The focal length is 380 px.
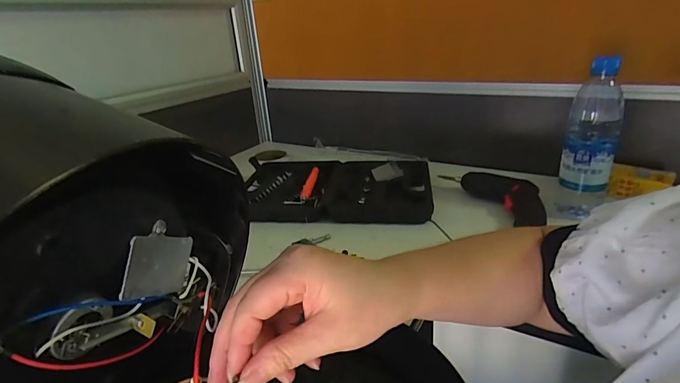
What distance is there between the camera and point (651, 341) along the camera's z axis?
22.7 centimetres

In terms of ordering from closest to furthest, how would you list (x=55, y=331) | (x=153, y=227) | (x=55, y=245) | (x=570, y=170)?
1. (x=55, y=245)
2. (x=55, y=331)
3. (x=153, y=227)
4. (x=570, y=170)

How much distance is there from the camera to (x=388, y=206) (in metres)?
0.609

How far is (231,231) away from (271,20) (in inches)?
27.93

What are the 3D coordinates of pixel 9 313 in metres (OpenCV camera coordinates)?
(-0.161, 0.059, 0.187)

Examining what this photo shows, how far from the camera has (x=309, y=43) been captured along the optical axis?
916mm

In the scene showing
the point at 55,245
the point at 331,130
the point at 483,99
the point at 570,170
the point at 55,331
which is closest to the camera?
the point at 55,245

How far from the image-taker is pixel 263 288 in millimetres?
210

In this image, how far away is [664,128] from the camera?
60.4 centimetres

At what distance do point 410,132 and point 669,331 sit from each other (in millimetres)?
610

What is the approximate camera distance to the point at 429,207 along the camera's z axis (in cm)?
58.0

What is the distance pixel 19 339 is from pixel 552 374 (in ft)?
2.230

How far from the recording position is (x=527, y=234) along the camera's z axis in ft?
1.181

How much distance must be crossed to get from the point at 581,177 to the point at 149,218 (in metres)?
0.546

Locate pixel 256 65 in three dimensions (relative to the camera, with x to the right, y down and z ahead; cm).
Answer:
(-21.9, -33.0, 100.9)

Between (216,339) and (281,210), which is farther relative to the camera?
(281,210)

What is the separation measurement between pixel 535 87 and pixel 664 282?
49.6 cm

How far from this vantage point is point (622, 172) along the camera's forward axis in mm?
605

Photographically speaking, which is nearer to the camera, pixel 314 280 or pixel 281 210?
pixel 314 280

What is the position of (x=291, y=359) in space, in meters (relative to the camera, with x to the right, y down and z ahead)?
(-0.027, 0.092, 0.210)

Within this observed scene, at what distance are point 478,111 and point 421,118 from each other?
0.110m

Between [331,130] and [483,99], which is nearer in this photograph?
[483,99]

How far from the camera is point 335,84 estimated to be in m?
0.855
